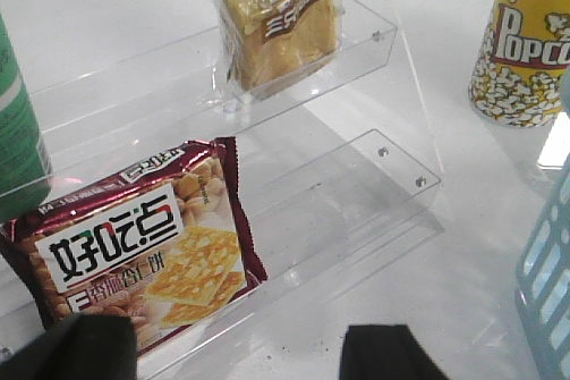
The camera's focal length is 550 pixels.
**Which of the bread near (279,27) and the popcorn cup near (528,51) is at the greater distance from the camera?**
The popcorn cup

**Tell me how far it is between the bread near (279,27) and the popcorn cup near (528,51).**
25.6 cm

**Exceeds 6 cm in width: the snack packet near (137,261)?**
Yes

